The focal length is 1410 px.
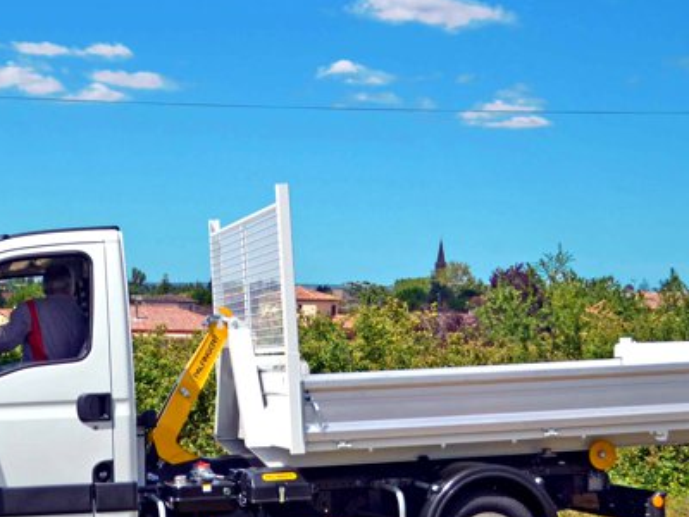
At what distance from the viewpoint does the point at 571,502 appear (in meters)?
10.2

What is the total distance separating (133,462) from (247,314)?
161 cm

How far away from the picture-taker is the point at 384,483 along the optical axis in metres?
9.86

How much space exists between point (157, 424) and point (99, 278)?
4.08 ft

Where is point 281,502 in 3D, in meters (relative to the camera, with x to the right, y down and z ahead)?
(-0.43, 1.66, 9.63)

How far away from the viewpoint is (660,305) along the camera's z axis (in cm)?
2285

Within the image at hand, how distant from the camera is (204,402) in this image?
16.2 m

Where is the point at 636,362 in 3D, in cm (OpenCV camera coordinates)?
(204, 73, 1010)

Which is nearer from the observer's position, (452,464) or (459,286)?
(452,464)

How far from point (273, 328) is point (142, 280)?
1180mm

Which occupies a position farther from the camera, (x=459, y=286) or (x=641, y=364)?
(x=459, y=286)

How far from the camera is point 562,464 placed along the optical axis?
10.2 m

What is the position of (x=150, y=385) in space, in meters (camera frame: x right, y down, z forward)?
(-2.47, 1.62, 17.93)

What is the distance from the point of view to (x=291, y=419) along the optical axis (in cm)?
928

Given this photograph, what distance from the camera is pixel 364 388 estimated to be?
9472 mm

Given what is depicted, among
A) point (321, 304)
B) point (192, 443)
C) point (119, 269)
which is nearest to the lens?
point (119, 269)

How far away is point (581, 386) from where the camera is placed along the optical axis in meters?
9.93

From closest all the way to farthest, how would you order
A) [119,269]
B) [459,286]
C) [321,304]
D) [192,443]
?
[119,269] < [192,443] < [321,304] < [459,286]

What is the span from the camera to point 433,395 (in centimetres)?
959

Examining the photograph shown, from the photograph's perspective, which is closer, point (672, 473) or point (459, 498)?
point (459, 498)

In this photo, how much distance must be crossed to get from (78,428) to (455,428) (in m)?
2.54

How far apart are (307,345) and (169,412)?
9002mm

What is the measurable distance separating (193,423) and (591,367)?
7.68 metres
